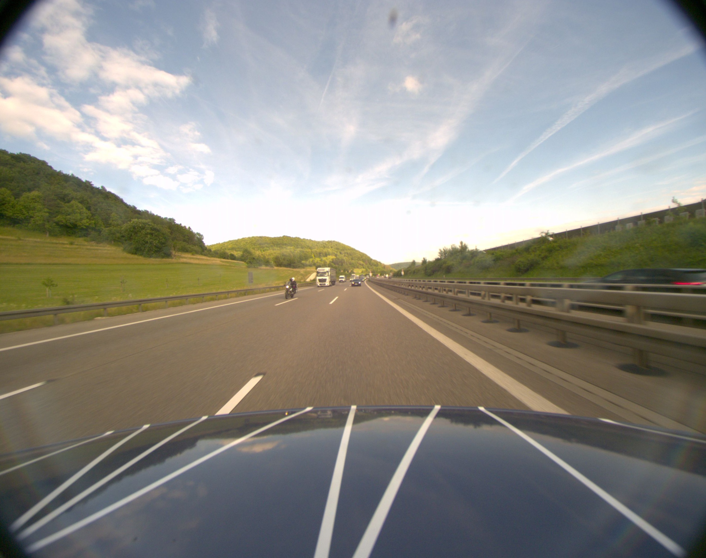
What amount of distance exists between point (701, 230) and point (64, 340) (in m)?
40.2

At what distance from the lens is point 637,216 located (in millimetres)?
30535

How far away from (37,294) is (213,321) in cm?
4533

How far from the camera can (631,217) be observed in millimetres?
31058

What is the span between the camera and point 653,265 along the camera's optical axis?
2287 cm

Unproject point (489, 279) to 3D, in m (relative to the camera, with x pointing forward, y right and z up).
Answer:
(47.01, 25.69, 0.39)

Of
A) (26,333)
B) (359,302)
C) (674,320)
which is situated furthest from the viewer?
(359,302)

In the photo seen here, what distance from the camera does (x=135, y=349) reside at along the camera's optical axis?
6.46 metres

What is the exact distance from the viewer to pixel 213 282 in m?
70.0

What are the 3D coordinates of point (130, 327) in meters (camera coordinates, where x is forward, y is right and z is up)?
(9.78, -8.84, -1.81)

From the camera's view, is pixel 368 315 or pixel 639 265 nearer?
pixel 368 315

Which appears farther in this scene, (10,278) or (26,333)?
(10,278)

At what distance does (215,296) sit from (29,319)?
1583 centimetres

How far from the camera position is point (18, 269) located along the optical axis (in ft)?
172

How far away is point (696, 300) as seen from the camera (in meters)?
3.83

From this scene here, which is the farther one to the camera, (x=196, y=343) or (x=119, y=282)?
(x=119, y=282)

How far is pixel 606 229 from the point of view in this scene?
35324mm

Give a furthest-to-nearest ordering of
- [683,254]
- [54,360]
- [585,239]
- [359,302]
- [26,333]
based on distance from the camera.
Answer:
[585,239]
[683,254]
[359,302]
[26,333]
[54,360]

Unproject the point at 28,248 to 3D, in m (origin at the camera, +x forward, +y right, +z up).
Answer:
(73.62, -96.84, 9.84)

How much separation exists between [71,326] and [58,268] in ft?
252

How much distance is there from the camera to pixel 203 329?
8993 millimetres

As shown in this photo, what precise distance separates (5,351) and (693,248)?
40.6m

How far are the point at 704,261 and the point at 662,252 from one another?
4234mm
